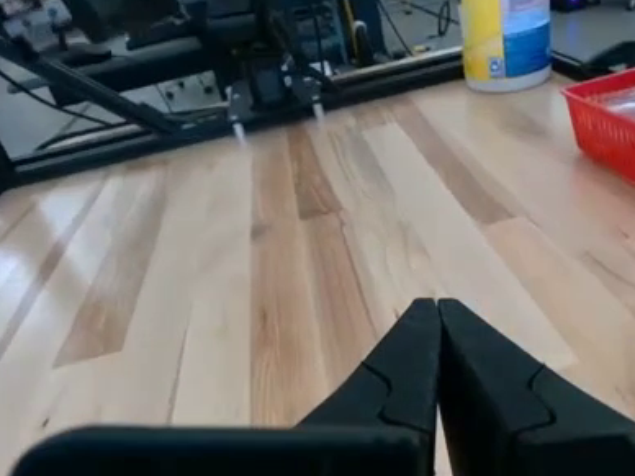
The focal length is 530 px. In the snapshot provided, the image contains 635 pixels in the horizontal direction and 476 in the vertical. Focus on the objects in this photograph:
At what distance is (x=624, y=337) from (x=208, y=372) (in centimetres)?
24.2

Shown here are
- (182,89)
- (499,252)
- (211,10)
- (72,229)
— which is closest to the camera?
(499,252)

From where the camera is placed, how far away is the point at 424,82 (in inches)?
28.31

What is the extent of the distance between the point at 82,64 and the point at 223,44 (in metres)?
0.486

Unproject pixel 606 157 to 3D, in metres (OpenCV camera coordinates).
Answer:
(0.241, -0.067, 0.413)

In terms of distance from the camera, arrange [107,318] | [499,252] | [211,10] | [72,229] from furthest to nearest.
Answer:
[211,10] → [72,229] → [107,318] → [499,252]

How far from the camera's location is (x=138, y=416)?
1.042 feet

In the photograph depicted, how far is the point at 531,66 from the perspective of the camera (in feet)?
2.002

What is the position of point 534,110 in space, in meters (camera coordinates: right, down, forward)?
(0.243, -0.143, 0.565)

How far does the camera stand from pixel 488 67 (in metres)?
0.622

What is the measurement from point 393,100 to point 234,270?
38.3cm

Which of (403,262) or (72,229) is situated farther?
(72,229)

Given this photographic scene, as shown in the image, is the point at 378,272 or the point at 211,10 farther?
the point at 211,10

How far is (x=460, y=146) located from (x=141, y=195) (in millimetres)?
352

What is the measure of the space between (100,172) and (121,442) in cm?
73.0

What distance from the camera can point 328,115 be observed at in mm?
707

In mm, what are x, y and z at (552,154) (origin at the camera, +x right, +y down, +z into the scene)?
(217, -77, 465)

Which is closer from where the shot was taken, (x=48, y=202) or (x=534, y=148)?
(x=534, y=148)

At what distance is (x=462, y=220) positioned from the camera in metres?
0.408

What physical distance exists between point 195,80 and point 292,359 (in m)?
0.913

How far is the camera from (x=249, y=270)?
16.68 inches

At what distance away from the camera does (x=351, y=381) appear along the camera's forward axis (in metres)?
0.071

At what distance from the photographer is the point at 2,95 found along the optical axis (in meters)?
0.719
